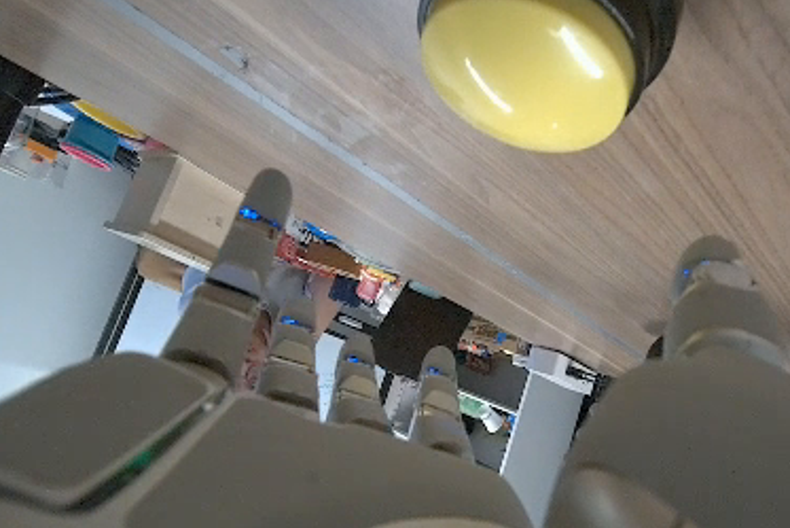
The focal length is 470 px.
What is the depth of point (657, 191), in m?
0.252
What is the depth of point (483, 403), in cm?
233.5
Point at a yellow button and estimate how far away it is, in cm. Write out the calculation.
Location: (526, 54)
Opposite edges: (427, 21), (629, 97)
Span in pixels = √((629 - 427)² + (97 - 21)²) = 216 px
Actual span ≈ 6.5 cm
Distance = focal length × actual span / span in pixels = 470 × 6.5 / 216 = 14.1 cm
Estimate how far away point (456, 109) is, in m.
0.174
